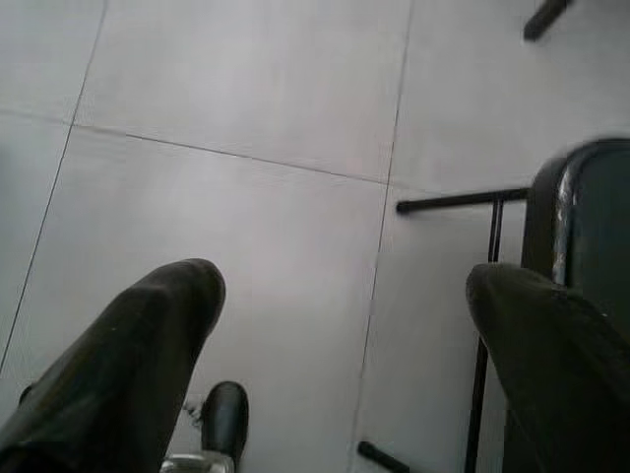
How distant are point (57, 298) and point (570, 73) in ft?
3.341

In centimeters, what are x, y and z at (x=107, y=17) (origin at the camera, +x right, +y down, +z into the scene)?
(-35.4, -36.7, 68.1)

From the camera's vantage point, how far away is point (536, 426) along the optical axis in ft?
0.255

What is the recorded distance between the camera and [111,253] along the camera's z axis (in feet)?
2.141

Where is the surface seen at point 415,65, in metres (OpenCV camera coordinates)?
(0.180, -0.295, 0.708)

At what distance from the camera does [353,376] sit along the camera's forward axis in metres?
0.648

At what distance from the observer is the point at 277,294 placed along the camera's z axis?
659mm

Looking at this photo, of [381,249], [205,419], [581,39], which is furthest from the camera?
[581,39]

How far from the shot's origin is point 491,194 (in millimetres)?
576

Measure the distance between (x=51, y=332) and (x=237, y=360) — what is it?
29.9cm

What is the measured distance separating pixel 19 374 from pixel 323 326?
1.583 feet

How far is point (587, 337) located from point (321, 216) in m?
0.614

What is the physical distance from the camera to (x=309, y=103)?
68.8 cm

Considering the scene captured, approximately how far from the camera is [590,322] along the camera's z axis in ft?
0.219

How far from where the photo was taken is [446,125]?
2.307 feet

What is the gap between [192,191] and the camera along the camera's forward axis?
2.191 ft

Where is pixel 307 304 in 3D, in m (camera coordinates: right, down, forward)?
(-0.012, 0.119, 0.661)

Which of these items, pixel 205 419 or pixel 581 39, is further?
pixel 581 39

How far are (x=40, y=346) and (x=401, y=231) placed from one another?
61.3cm

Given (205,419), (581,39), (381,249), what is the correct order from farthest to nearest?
(581,39), (381,249), (205,419)

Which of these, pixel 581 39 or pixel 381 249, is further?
pixel 581 39

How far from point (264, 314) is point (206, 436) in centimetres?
19.2
